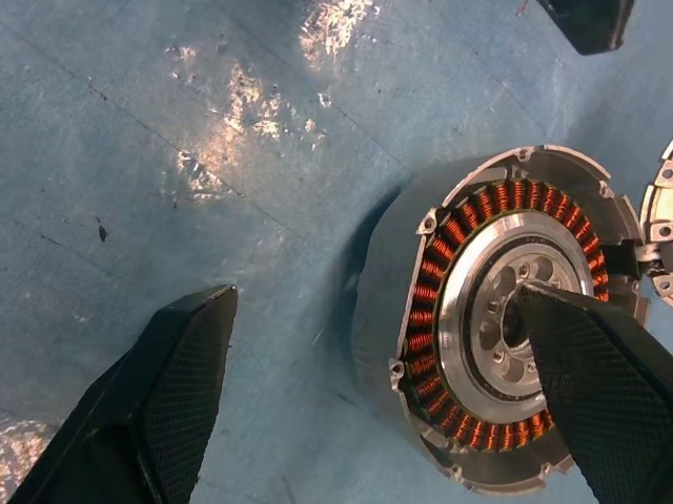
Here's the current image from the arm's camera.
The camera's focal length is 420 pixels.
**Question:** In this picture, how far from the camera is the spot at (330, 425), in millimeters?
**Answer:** 128

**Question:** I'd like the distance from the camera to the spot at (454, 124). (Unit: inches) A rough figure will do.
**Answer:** 5

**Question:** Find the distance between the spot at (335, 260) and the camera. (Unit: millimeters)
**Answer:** 121

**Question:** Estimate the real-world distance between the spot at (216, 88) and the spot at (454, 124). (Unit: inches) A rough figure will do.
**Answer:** 3

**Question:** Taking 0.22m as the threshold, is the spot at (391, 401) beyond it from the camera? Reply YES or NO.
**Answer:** NO

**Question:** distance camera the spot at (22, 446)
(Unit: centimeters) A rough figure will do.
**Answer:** 9

